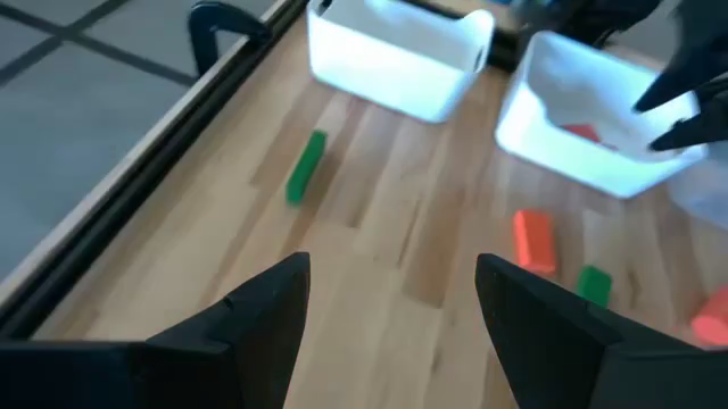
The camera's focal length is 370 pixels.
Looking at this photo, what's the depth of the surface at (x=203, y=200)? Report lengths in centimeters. 33.4 cm
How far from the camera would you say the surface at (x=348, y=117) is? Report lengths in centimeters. 42.4 cm
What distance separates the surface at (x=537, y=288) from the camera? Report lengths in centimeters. 8.1 cm
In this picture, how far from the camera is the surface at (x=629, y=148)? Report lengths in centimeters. 47.0 cm
